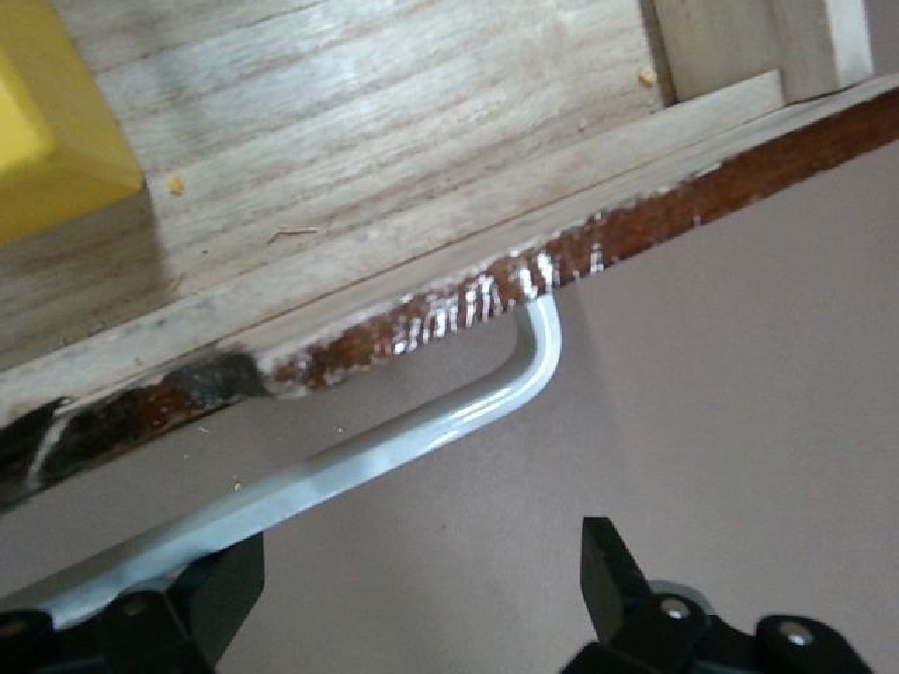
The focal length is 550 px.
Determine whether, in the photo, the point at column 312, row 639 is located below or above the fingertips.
below
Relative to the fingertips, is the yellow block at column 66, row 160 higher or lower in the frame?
higher
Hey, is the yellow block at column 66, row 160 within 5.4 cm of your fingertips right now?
nope
